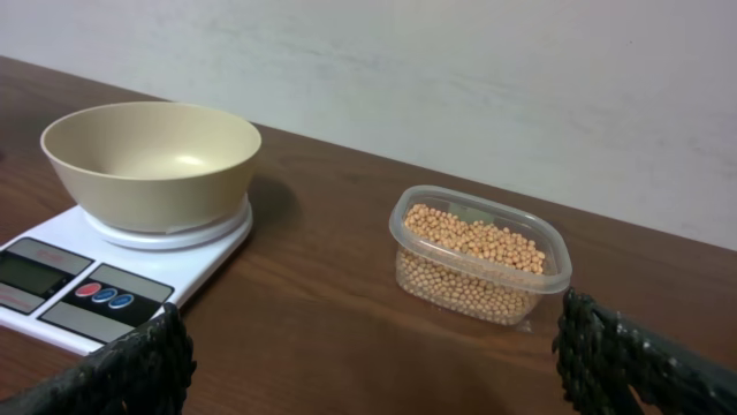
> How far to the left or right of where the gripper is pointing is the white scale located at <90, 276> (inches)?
left by 8.3 in
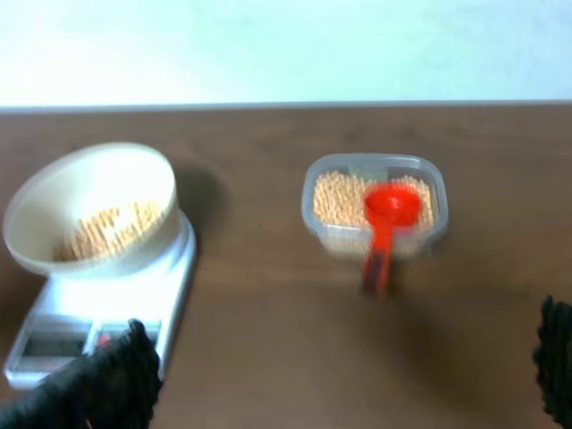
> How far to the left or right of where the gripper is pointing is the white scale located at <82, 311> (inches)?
left by 10.6 in
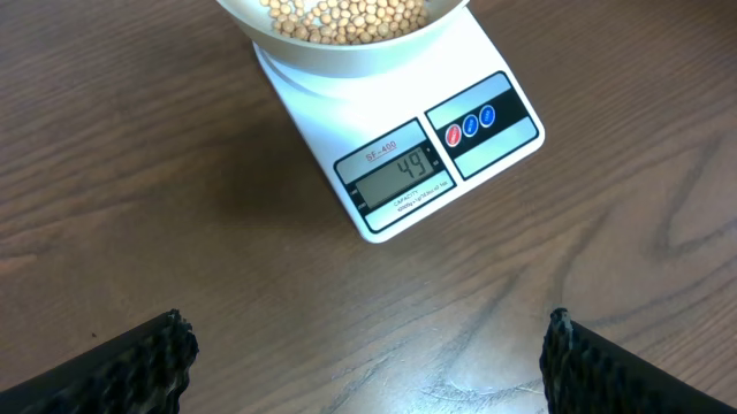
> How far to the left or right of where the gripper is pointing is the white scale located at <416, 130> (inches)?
right by 1.2 in
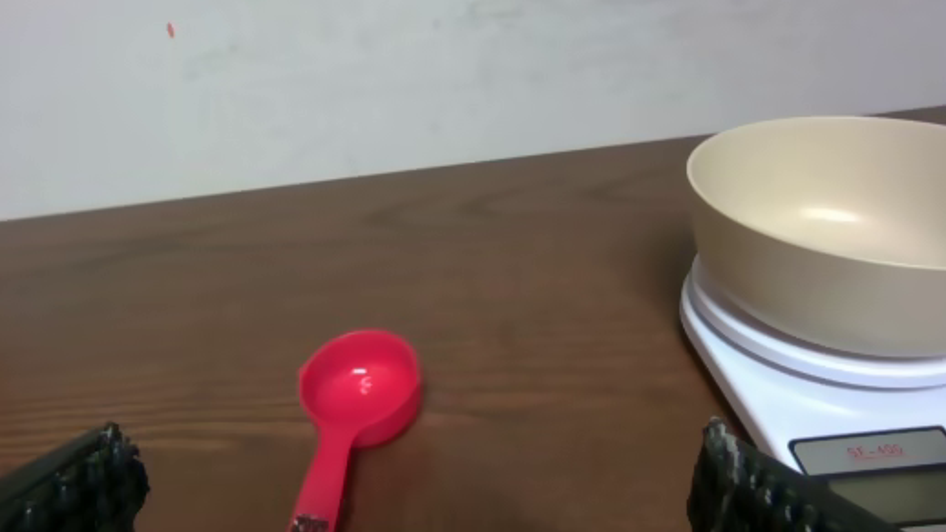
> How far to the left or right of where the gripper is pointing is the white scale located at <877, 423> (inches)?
right by 7.9 in
